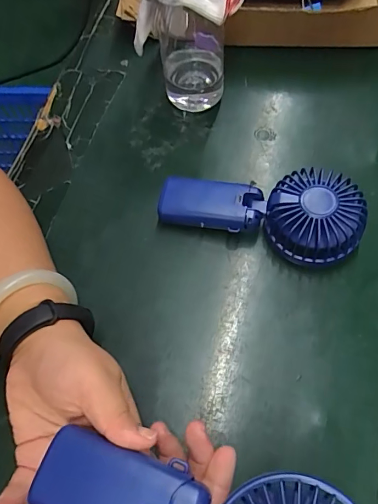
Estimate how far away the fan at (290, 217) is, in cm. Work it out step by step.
Opposite edges: (163, 185), (364, 230)
Real size ≈ 18.8 cm
Size in pixels = √((364 - 163)² + (230 - 185)²) = 206 px
Focal length ≈ 400 px
Depth = focal length × real size / size in pixels = 400 × 18.8 / 206 = 36.5 cm
